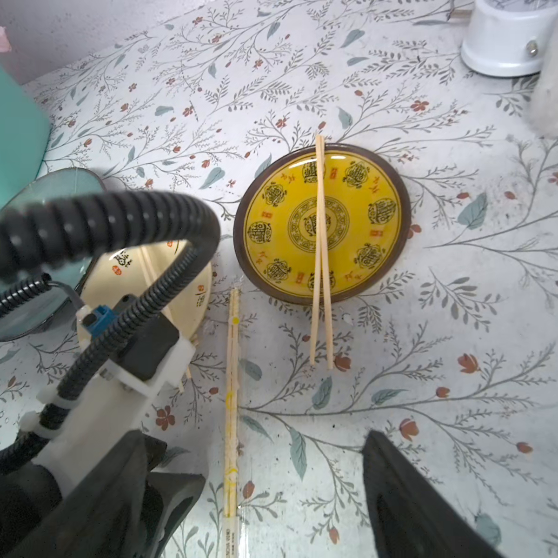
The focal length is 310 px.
<question>If I'm the end effector, what's the offset to the yellow plate at 367,198 from my fingertips? No need to be exact.</question>
<answer>right 10 centimeters / up 2 centimeters / forward 21 centimeters</answer>
